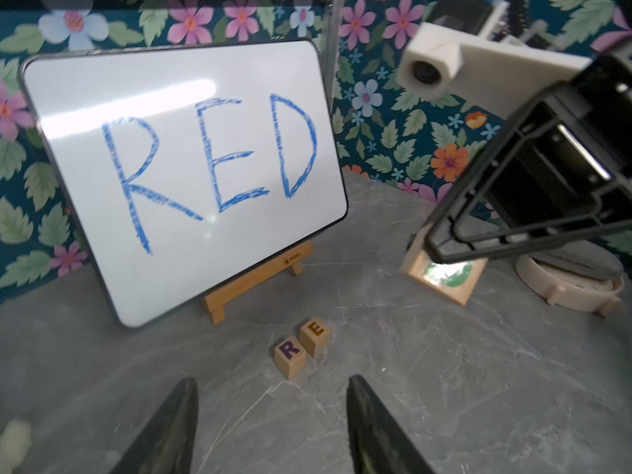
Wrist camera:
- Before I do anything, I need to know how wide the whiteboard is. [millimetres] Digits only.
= 409
